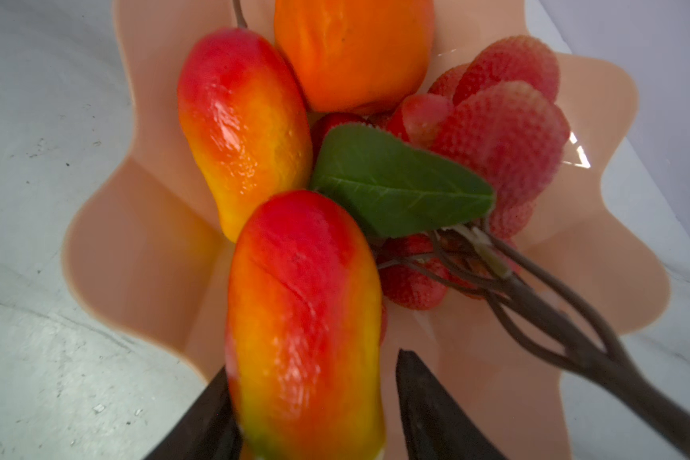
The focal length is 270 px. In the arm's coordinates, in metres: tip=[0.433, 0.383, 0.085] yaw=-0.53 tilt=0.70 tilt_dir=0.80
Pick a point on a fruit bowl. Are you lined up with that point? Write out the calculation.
Fruit bowl: pixel (146, 248)
Where the gripper would land if lowered vertically: (317, 366)
Gap right in the picture ≈ -0.061 m
Gap up in the picture ≈ 0.039 m
Picture right, in the arm's axes = (cos(yaw), sin(yaw)) = (cos(-0.53), sin(-0.53)) = (0.863, -0.506)
Picture up, in the arm's axes = (-sin(yaw), cos(yaw)) = (0.506, 0.863)
Move = gap right · picture right + gap up · picture up = -0.061 · (0.863, -0.506) + 0.039 · (0.506, 0.863) = (-0.033, 0.065) m
Goal = tip + move = (0.433, 0.383) + (-0.033, 0.065) = (0.400, 0.448) m
Distance to move = √((-0.033)² + 0.065²) = 0.073 m
Lined up (within 0.02 m)? 0.073 ≥ 0.02, so no
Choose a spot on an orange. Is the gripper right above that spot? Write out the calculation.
Orange: pixel (352, 31)
Where the gripper would land if lowered vertically: (317, 366)
Gap right in the picture ≈ 0.008 m
Gap up in the picture ≈ 0.110 m
Picture right, in the arm's axes = (cos(yaw), sin(yaw)) = (cos(-0.53), sin(-0.53)) = (0.863, -0.506)
Picture up, in the arm's axes = (-sin(yaw), cos(yaw)) = (0.506, 0.863)
Move = gap right · picture right + gap up · picture up = 0.008 · (0.863, -0.506) + 0.110 · (0.506, 0.863) = (0.063, 0.091) m
Goal = tip + move = (0.433, 0.383) + (0.063, 0.091) = (0.496, 0.474) m
Distance to move = √(0.063² + 0.091²) = 0.111 m
Lined up (within 0.02 m)? 0.111 ≥ 0.02, so no
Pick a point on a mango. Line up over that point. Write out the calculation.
Mango: pixel (302, 339)
Where the gripper would land if lowered vertically: (317, 366)
Gap right in the picture ≈ -0.010 m
Gap up in the picture ≈ 0.016 m
Picture right, in the arm's axes = (cos(yaw), sin(yaw)) = (cos(-0.53), sin(-0.53)) = (0.863, -0.506)
Picture up, in the arm's axes = (-sin(yaw), cos(yaw)) = (0.506, 0.863)
Move = gap right · picture right + gap up · picture up = -0.010 · (0.863, -0.506) + 0.016 · (0.506, 0.863) = (-0.001, 0.019) m
Goal = tip + move = (0.433, 0.383) + (-0.001, 0.019) = (0.432, 0.402) m
Distance to move = √((-0.001)² + 0.019²) = 0.019 m
Already lined up (within 0.02 m)? 0.019 < 0.02, so yes
